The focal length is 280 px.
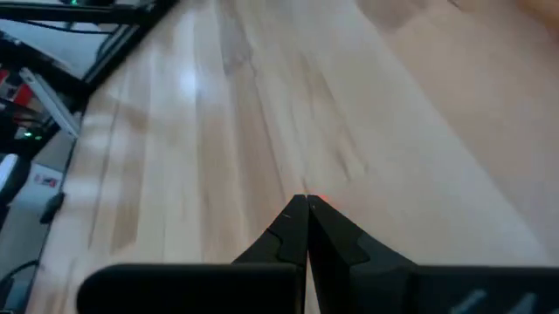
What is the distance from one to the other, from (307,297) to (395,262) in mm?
98

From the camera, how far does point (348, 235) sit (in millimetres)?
71

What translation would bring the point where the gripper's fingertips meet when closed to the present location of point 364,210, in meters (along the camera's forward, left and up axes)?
(0.034, -0.033, -0.008)

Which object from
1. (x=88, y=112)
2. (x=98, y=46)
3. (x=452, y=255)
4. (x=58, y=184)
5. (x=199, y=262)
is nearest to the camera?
(x=452, y=255)

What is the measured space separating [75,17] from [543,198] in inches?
24.71

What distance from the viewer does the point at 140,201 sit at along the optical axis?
0.287 m

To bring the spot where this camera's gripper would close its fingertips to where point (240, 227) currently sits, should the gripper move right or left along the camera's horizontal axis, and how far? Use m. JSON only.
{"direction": "left", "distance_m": 0.037}

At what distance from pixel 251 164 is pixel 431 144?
4.69 inches

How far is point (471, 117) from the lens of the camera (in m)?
0.130

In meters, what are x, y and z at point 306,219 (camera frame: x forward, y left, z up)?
(0.082, -0.008, -0.018)

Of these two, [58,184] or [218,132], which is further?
[58,184]

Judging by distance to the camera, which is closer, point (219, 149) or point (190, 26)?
point (219, 149)

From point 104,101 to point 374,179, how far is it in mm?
528

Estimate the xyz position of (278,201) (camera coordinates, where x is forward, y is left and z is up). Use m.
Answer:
(0.180, 0.001, -0.027)

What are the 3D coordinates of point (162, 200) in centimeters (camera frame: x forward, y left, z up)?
(26.2, 10.9, -3.9)

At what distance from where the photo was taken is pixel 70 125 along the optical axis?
523 mm

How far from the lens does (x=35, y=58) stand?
514 millimetres

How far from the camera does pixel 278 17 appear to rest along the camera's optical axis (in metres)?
0.266

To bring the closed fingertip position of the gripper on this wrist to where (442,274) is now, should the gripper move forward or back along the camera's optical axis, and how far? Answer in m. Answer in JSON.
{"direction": "back", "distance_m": 0.074}

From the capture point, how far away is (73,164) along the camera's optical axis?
47.4cm

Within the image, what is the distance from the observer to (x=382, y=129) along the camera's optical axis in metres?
0.155

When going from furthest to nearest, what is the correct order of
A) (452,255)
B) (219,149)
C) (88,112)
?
(88,112) > (219,149) > (452,255)

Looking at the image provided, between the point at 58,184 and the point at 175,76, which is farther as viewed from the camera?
the point at 58,184

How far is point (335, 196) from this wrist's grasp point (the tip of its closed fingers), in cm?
5.2

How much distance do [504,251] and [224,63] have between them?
27.0 cm

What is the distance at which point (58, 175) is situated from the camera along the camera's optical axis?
494 millimetres

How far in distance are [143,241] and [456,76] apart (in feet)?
0.874
